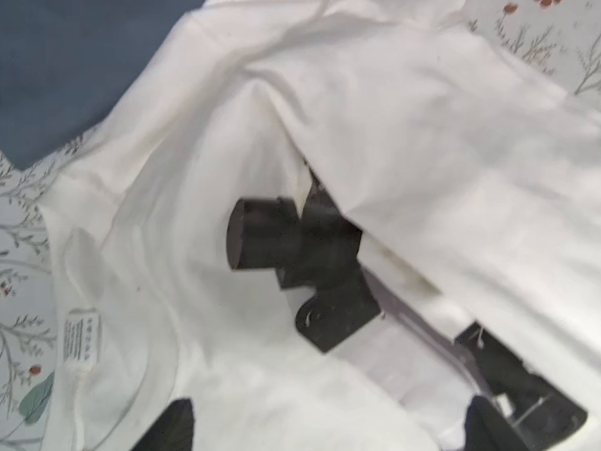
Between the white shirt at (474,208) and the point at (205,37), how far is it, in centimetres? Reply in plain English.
I'd say 18.5 cm.
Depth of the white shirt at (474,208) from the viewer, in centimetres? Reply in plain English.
The camera is 22.2 cm from the white shirt at (474,208).
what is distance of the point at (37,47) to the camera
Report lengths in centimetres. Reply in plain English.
Close to 29.4 cm.
